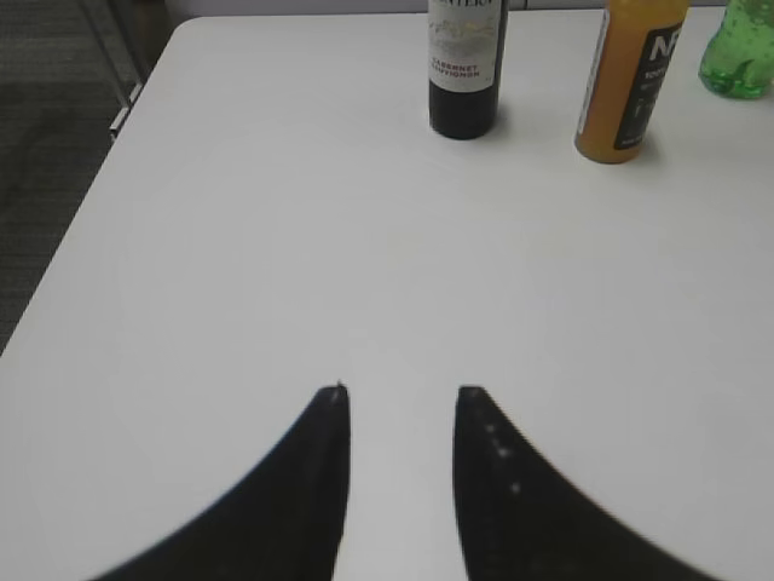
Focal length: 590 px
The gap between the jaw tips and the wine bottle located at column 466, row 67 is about 41.8 centimetres.
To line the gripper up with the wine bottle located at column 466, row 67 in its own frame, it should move 5.7 centimetres right and 6.0 centimetres up.
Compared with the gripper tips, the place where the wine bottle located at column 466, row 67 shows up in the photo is higher.
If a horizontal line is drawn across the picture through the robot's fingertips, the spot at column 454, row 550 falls below it.
